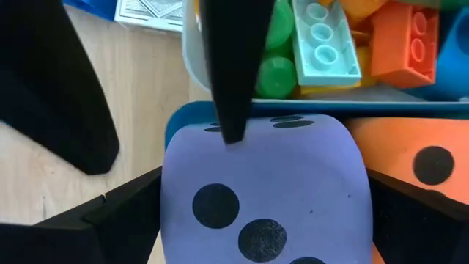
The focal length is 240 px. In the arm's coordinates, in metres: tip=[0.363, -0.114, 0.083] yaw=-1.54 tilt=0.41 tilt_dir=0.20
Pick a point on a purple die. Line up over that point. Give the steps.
Purple die: at (266, 200)
Going straight down, the gripper lands at: (258, 173)
Offset right in the image: about 0.001 m
Offset up in the image: about -0.005 m
Image right, in the arm's axes = (cos(yaw), sin(yaw)) = (cos(-1.54), sin(-1.54)) = (0.031, -1.000)
Image up, in the arm's axes = (-sin(yaw), cos(yaw)) = (1.000, 0.031)
Move = offset right * image right + offset up * image up = 0.001 * (0.031, -1.000) + (-0.005) * (1.000, 0.031) = (-0.005, -0.001) m
New position = tip + move = (0.363, -0.114) + (-0.005, -0.001) = (0.358, -0.115) m
Length of the move = sqrt((-0.005)^2 + (-0.001)^2) = 0.005 m
Lined up already (within 0.02 m)? 0.005 < 0.02, so yes
